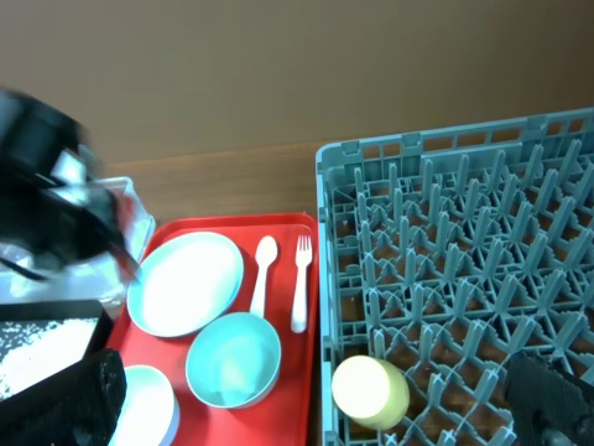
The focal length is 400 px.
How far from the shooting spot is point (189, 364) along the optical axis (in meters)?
0.499

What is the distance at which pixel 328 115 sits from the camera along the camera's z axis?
30.33 inches

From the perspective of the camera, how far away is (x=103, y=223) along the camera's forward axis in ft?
1.399

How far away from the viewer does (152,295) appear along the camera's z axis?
0.632 m

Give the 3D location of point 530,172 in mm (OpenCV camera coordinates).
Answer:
(364, -78, 606)

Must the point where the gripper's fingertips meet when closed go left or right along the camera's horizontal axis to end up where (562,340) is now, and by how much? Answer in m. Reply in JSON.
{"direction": "right", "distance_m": 0.301}

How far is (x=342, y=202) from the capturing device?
26.44 inches

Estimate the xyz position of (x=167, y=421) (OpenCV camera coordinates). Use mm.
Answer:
(-149, 229, 468)

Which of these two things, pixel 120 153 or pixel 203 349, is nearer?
pixel 203 349

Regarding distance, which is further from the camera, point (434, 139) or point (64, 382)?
point (434, 139)

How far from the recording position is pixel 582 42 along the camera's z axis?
626 millimetres

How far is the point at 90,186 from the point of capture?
1.457ft

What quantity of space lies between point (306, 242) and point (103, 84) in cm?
48.6

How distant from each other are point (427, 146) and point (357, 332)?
0.315 metres

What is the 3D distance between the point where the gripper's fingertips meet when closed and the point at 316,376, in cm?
43.5

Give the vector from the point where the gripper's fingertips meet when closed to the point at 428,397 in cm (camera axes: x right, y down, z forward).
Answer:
(14.4, 16.0, 34.7)

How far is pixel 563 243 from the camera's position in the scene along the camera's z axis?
1.747 ft

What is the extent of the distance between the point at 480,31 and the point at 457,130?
17.5cm

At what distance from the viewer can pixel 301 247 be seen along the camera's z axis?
24.82 inches

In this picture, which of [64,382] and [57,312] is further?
[57,312]

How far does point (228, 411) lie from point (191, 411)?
0.158ft

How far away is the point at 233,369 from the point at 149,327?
0.150 meters

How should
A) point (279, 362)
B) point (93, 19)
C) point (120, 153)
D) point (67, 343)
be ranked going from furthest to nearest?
point (120, 153) > point (93, 19) > point (67, 343) > point (279, 362)

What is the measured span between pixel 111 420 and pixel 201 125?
77.2 cm

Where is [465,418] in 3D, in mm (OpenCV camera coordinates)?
(185, 213, 428)

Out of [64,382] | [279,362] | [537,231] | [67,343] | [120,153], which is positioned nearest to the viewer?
[64,382]

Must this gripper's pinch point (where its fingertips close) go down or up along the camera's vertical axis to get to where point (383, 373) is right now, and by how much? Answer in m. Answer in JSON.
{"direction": "down", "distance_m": 0.110}
